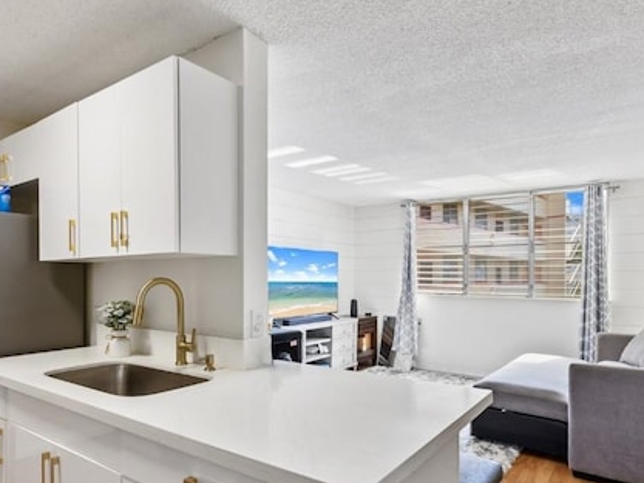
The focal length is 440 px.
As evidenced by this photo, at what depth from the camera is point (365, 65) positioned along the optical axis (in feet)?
7.19

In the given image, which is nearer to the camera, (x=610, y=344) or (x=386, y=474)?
(x=386, y=474)

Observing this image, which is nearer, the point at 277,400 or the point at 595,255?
the point at 277,400

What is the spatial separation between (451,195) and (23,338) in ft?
15.2

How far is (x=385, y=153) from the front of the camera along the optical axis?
3.69 m

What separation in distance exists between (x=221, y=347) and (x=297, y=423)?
2.66 feet

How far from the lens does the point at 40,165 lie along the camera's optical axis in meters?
2.23

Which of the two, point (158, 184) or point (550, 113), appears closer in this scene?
point (158, 184)

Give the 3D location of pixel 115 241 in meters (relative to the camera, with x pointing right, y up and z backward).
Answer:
(-0.86, 0.00, -1.84)

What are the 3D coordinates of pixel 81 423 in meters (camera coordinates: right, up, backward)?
(-0.79, -0.60, -1.42)

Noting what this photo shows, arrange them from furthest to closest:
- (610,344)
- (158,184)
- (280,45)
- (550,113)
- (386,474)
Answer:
(610,344) > (550,113) > (280,45) > (158,184) > (386,474)

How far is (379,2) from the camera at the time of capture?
1.69 m

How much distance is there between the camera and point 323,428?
1126 mm

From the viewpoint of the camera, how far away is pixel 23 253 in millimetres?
2274

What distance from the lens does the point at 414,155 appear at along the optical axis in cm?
373

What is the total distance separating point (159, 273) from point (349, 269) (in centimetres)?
428

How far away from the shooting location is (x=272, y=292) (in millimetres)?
4690

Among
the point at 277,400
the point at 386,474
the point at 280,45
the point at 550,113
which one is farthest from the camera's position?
the point at 550,113

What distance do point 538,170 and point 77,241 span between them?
389cm

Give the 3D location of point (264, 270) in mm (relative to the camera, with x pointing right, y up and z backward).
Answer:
(-256, -136, -1976)

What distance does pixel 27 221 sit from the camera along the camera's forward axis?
2303 millimetres

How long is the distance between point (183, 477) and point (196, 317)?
97cm

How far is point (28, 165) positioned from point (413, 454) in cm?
236
